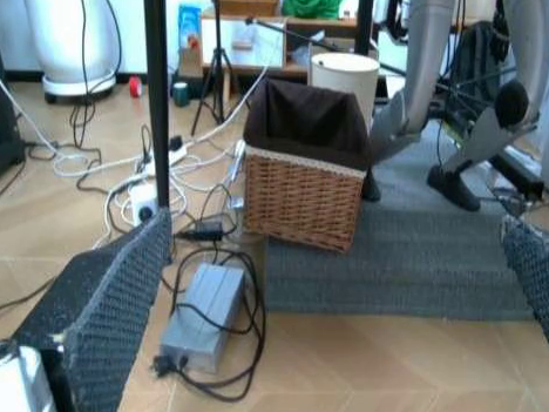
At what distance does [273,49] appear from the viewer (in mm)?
2234

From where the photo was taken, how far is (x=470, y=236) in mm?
1082

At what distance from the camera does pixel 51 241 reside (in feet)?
4.160

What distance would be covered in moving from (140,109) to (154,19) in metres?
1.491

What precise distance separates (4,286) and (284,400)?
0.840 metres

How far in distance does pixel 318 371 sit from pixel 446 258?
16.76 inches

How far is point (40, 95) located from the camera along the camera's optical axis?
2.424 m

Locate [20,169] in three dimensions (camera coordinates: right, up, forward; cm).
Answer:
(-106.8, 11.4, 164.8)

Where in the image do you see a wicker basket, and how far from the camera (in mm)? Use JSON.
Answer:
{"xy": [304, 175], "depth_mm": 945}

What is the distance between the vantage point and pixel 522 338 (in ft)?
3.120

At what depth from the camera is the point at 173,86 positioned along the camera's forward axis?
92.77 inches

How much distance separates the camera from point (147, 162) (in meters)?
1.634

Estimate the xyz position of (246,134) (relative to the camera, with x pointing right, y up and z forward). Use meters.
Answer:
(-0.065, 0.130, 0.928)

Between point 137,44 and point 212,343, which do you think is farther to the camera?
point 137,44

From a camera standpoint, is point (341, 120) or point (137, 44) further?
point (137, 44)

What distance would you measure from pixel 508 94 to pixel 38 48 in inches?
91.91

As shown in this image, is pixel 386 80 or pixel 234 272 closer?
pixel 234 272

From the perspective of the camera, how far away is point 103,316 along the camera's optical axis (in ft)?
0.269
